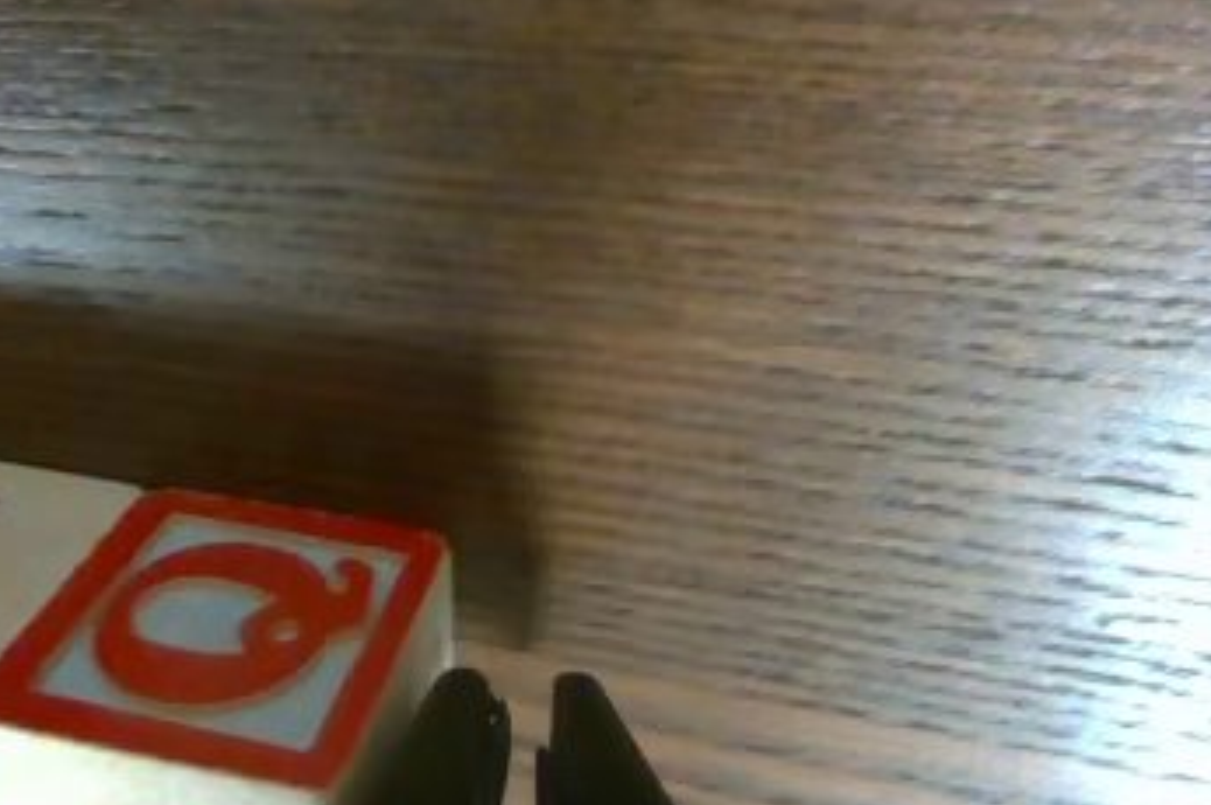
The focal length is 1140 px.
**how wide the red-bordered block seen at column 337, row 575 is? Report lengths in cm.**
Maybe 2.9 cm.

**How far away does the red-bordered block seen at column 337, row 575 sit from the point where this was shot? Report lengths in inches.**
Roughly 3.7 in.

